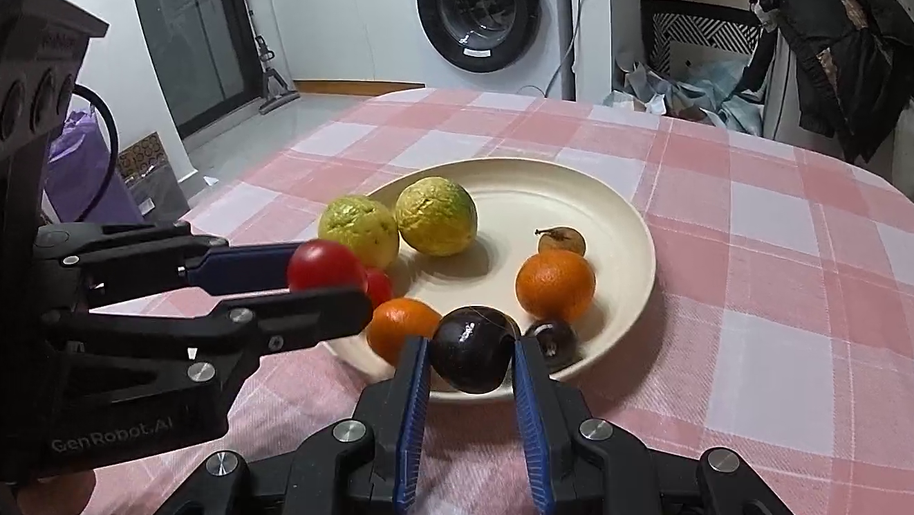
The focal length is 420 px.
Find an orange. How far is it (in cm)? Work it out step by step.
Position in the image: (554, 285)
Edge pixels: (516, 280), (594, 289)
Size in pixels = sqrt((594 - 516)**2 + (289 - 280)**2) = 79 px
Actual size ~ 4.0 cm
Distance from the camera = focal length * actual size / size in pixels = 420 * 4.0 / 79 = 21.3 cm
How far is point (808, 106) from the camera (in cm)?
67.6
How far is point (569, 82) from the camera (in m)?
1.369
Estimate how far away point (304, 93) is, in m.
2.368
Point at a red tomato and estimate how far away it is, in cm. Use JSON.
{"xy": [378, 282], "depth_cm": 23.2}
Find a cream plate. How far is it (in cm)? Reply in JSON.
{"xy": [520, 197], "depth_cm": 30.9}
